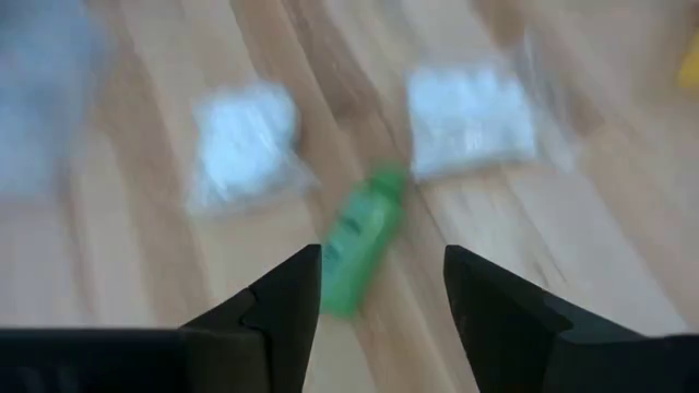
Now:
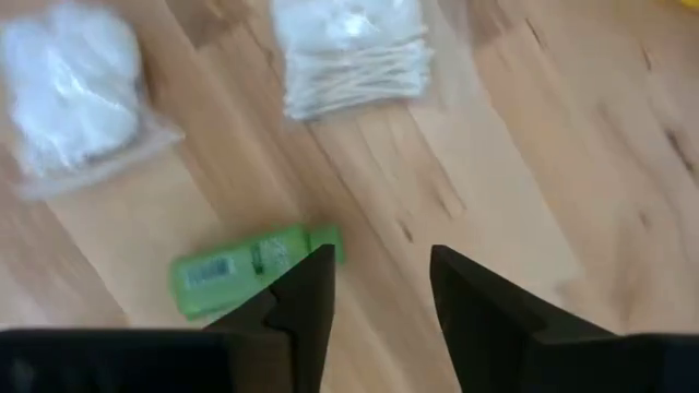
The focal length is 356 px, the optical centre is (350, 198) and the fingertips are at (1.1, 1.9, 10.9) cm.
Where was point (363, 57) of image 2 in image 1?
[480, 129]
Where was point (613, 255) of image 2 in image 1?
out of view
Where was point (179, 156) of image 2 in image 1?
[306, 202]
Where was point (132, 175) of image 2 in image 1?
[266, 209]
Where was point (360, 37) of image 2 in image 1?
[480, 115]
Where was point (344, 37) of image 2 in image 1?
[467, 114]
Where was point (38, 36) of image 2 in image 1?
[235, 106]
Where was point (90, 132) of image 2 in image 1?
[248, 168]
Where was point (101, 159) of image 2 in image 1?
[247, 191]
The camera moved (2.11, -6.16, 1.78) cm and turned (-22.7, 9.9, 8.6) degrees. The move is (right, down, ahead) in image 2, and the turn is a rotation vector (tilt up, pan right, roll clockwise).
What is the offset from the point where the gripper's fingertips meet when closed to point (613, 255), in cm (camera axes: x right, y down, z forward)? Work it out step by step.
Match in image 1: out of view, so can't triangulate
Estimated depth ≈ 20.9 cm
Right of the camera ≈ 15.6 cm
Down from the camera ≈ 3.4 cm
From the fingertips = (right, down, depth) - fingertips = (15.6, 3.4, 20.9) - (1.1, 1.9, 10.9) = (14.5, 1.5, 10.0) cm
Between the fingers? no
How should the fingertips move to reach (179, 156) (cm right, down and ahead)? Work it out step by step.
Match in image 1: (306, 202)
Lens distortion: small
Without the rotation = (306, 202) rotated by (22.7, -9.9, -8.6) degrees = (225, 64)
Parallax in y = 64 - 156 = -92 px
Pixels from centre = 64 - 198 = -134 px
Depth = (focal length * move down - pixels from centre * move ahead) / parallax = (356 * (-6.16) - (-134) * 1.78) / (-92) = (-2192.96 - (-238.52)) / (-92) = -1954.44 / (-92) = 21.2 cm
Right of the camera = (x - centre x) * depth / focal length = (179 - 350) * 21.2 / 356 = -10.2 cm
Down from the camera = (y - centre y) * depth / focal length = (156 - 198) * 21.2 / 356 = -2.5 cm
From the fingertips = (right, down, depth) - fingertips = (-10.2, -2.5, 21.2) - (1.1, 1.9, 10.9) = (-11.3, -4.4, 10.3) cm
Between the fingers? no
